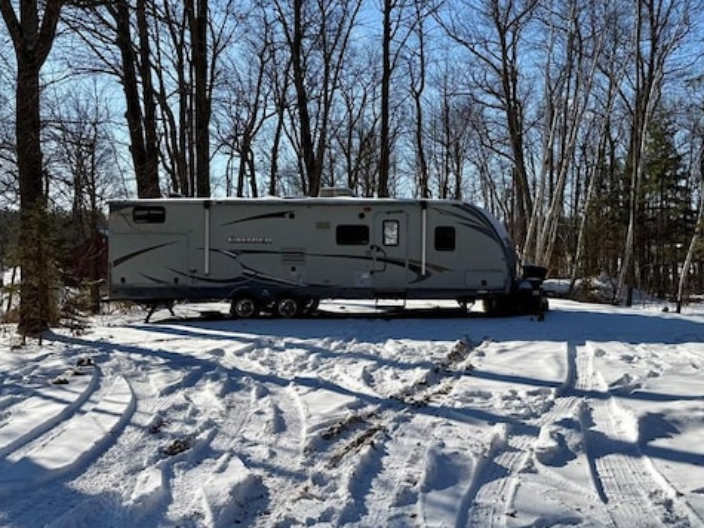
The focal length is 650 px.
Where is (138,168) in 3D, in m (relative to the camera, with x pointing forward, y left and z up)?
(19.22, 6.22, 2.80)

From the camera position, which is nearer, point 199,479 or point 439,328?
point 199,479

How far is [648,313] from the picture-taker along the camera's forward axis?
1502cm

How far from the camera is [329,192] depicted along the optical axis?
1501 centimetres

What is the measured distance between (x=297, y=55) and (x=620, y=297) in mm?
14819

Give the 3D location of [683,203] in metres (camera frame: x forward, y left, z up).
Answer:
(37.17, -19.41, 3.50)

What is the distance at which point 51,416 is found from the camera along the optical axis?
18.5ft

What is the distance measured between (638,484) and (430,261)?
9923 mm

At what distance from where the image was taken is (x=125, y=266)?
46.4 feet

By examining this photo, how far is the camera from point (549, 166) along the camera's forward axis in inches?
901

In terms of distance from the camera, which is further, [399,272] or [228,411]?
[399,272]

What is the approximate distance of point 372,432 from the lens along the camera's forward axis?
5.34 m

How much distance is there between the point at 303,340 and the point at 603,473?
6532mm

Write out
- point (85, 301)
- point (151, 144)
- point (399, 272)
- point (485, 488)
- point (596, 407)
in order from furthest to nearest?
point (151, 144)
point (399, 272)
point (85, 301)
point (596, 407)
point (485, 488)

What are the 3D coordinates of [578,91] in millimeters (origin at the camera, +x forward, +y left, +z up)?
(22551, -8050, 6127)

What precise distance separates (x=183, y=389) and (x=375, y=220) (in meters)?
7.77

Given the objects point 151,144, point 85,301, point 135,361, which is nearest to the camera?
point 135,361

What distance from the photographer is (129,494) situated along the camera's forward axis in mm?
4057

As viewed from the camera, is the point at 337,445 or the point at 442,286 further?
the point at 442,286

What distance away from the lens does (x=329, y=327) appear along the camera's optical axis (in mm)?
12304

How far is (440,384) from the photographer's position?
23.4 ft

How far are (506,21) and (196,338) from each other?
20706 mm

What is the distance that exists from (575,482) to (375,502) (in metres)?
1.34
